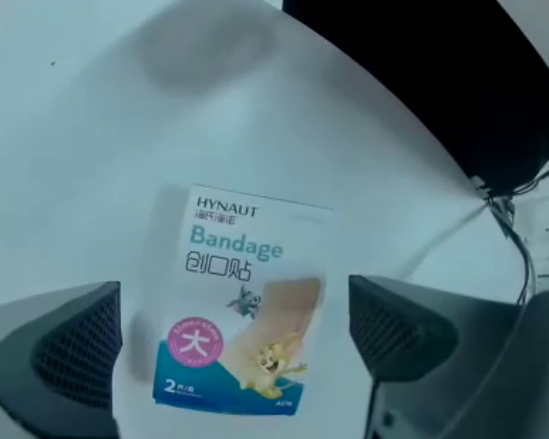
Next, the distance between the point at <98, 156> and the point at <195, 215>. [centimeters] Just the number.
9.2
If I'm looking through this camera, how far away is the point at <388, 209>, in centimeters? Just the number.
16.8
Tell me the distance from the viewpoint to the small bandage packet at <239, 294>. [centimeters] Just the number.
11.8
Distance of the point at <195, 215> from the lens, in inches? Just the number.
4.5
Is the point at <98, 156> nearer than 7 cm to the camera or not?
Nope.
